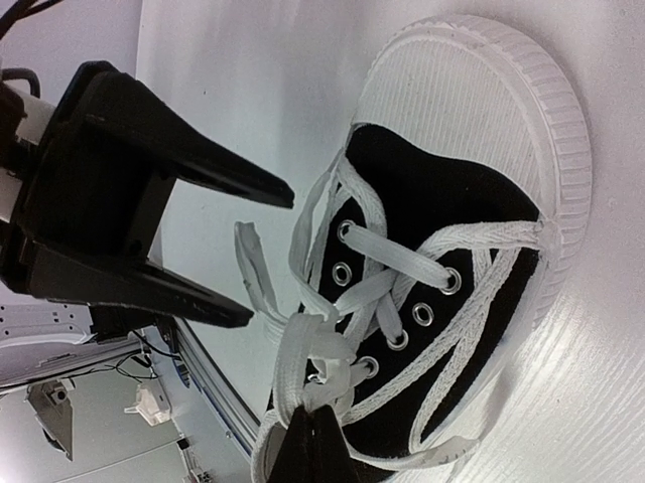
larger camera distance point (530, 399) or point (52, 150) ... point (530, 399)
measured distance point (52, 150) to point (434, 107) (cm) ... 13.5
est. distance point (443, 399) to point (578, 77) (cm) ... 12.4
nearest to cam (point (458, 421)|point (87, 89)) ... point (87, 89)
